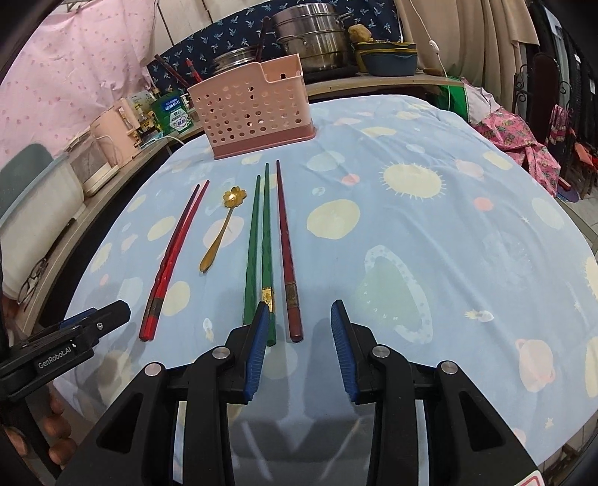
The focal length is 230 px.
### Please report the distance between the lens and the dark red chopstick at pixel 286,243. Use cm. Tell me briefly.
The dark red chopstick at pixel 286,243 lies at roughly 18.3 cm from the camera.

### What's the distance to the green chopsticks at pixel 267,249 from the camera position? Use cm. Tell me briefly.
Looking through the camera, the green chopsticks at pixel 267,249 is about 18.4 cm away.

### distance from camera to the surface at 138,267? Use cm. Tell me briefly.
The distance from the camera to the surface at 138,267 is 22.2 cm.

